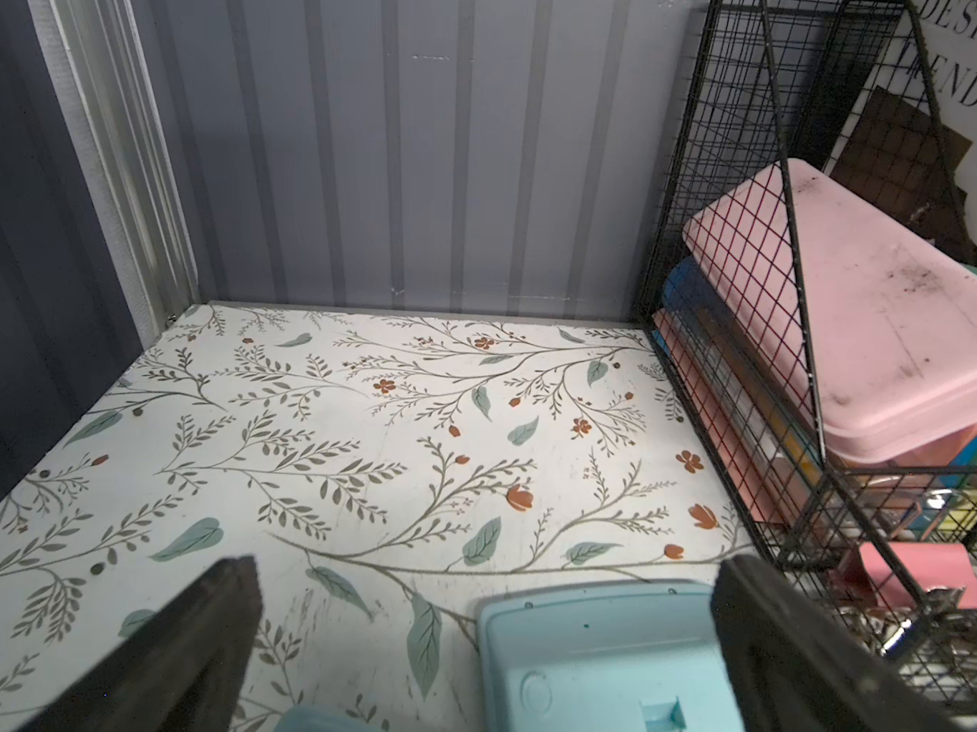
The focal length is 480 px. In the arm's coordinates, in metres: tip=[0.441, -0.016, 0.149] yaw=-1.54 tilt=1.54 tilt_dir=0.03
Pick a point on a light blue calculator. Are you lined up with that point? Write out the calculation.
Light blue calculator: at (598, 659)
Where the gripper would land if lowered vertically: below the image
Gap right in the image ~ 0.047 m
Gap up in the image ~ 0.042 m
Image right, in the arm's axes = (cos(yaw), sin(yaw)) = (cos(-1.54), sin(-1.54)) = (0.031, -1.000)
Image up, in the arm's axes = (-sin(yaw), cos(yaw)) = (1.000, 0.031)
Move = gap right * image right + gap up * image up = 0.047 * (0.031, -1.000) + 0.042 * (1.000, 0.031) = (0.043, -0.046) m
Goal = tip + move = (0.441, -0.016) + (0.043, -0.046) = (0.484, -0.062) m
Length of the move = sqrt(0.043**2 + (-0.046)**2) = 0.063 m
Lined up (within 0.02 m)? 0.063 >= 0.02, so no
